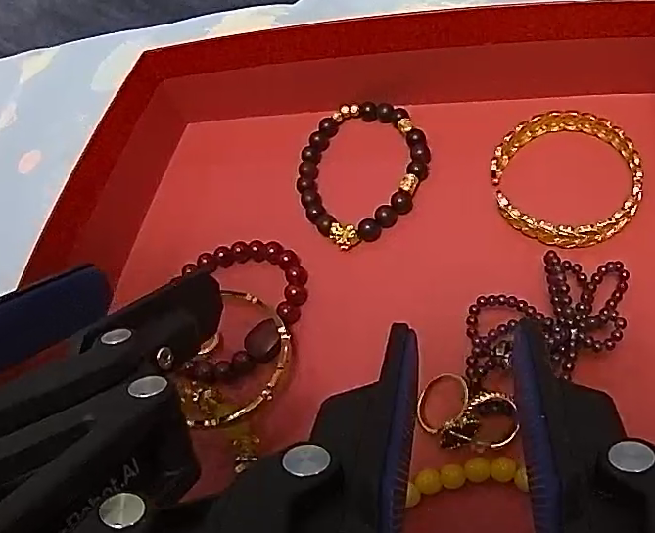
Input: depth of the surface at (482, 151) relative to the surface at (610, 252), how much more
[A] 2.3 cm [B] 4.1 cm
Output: B
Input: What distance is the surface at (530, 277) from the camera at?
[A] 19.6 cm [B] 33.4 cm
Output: A
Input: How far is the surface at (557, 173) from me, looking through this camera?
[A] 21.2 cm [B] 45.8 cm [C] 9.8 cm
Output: A
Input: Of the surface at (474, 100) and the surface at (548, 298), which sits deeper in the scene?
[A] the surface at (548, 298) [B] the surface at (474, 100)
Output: B
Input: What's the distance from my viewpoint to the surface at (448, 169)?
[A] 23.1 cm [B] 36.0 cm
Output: A
